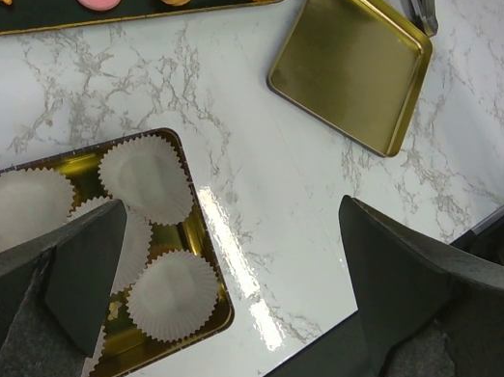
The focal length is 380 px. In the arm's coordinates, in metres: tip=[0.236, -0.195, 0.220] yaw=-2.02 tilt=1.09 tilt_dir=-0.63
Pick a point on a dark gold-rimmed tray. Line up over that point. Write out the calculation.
Dark gold-rimmed tray: pixel (130, 350)
Going straight down, the gripper lands at: (166, 220)
Offset right in the picture ≈ -0.025 m
Offset up in the picture ≈ -0.102 m
Picture right, in the arm's axes = (cos(yaw), sin(yaw)) = (cos(-2.02), sin(-2.02)) = (-0.434, -0.901)
Picture up, in the arm's axes = (-sin(yaw), cos(yaw)) = (0.901, -0.434)
Move = offset right · picture right + offset up · picture up = -0.025 · (-0.434, -0.901) + (-0.102) · (0.901, -0.434) = (-0.081, 0.067) m
Target = tip + move = (0.236, -0.195) + (-0.081, 0.067) = (0.155, -0.128) m
Distance to move = √((-0.081)² + 0.067²) = 0.105 m
Lined up to begin with (within 0.02 m)? 0.105 ≥ 0.02, so no
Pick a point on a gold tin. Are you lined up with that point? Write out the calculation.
Gold tin: pixel (351, 61)
Going straight down, the gripper lands at: (166, 220)
Offset right in the picture ≈ 0.213 m
Offset up in the picture ≈ 0.184 m
Picture right, in the arm's axes = (cos(yaw), sin(yaw)) = (cos(-2.02), sin(-2.02)) = (-0.434, -0.901)
Picture up, in the arm's axes = (-sin(yaw), cos(yaw)) = (0.901, -0.434)
Move = offset right · picture right + offset up · picture up = 0.213 · (-0.434, -0.901) + 0.184 · (0.901, -0.434) = (0.073, -0.272) m
Target = tip + move = (0.236, -0.195) + (0.073, -0.272) = (0.309, -0.467) m
Distance to move = √(0.073² + (-0.272)²) = 0.282 m
Lined up (within 0.02 m)? 0.282 ≥ 0.02, so no
